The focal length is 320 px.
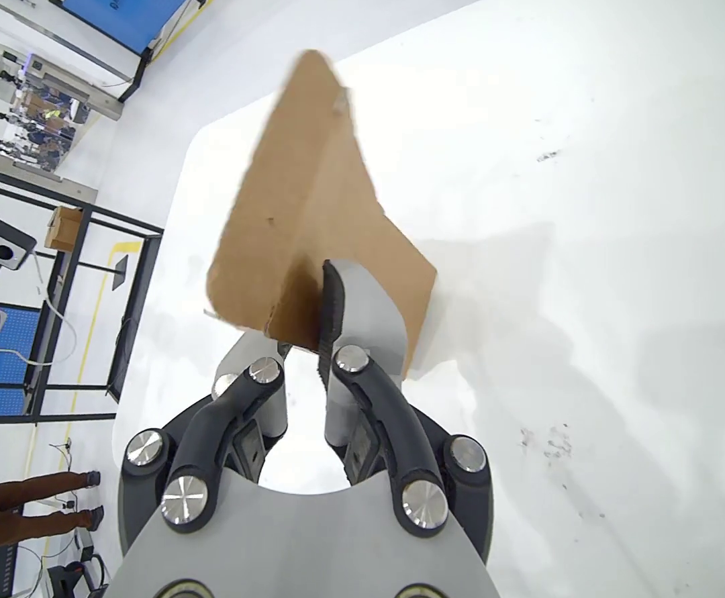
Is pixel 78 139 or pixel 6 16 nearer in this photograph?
pixel 6 16

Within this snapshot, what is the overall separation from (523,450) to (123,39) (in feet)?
14.810

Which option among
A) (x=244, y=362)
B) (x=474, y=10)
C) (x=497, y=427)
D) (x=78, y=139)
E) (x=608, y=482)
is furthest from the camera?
(x=78, y=139)

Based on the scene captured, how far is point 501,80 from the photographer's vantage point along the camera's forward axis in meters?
0.227

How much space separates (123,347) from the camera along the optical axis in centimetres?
118.7

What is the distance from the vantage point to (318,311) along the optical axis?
0.115 meters

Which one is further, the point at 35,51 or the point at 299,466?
the point at 35,51

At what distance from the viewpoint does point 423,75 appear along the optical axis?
0.267 m

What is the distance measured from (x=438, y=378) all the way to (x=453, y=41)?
0.878ft

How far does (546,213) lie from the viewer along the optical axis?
20.0cm

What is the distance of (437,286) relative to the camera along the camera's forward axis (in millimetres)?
232

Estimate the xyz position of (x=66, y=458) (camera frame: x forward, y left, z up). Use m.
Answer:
(2.118, 2.203, -1.213)

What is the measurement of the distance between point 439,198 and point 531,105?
84 millimetres

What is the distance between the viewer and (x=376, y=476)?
6.6 cm

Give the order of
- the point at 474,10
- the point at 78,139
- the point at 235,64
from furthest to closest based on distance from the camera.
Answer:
the point at 78,139 → the point at 235,64 → the point at 474,10

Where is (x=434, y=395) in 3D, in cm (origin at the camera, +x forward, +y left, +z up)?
(22.0, -4.4, -6.3)

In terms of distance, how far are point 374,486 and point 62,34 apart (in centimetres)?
456.6

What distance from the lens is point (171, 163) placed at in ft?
6.776

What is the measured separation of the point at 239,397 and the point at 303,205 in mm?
57

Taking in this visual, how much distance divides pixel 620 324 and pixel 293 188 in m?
0.177

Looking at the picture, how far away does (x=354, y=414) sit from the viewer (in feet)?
0.276

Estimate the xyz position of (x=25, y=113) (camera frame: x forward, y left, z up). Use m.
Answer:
(2.788, 3.686, 2.035)

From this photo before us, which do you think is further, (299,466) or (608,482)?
(299,466)
